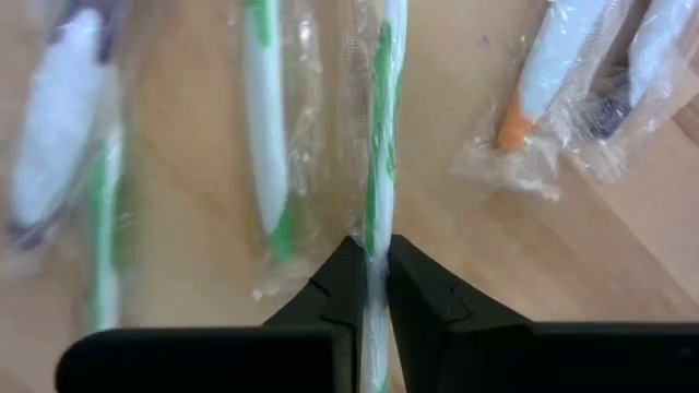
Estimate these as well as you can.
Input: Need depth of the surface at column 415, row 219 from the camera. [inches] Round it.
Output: 4 inches.
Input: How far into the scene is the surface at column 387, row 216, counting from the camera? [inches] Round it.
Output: 4 inches.
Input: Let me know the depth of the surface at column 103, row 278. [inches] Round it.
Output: 4 inches.
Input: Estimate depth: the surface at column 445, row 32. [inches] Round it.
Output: 4 inches.
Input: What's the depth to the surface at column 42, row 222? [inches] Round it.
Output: 4 inches.
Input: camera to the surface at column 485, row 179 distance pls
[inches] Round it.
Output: 4 inches.
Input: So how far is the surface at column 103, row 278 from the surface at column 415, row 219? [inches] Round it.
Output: 4 inches.
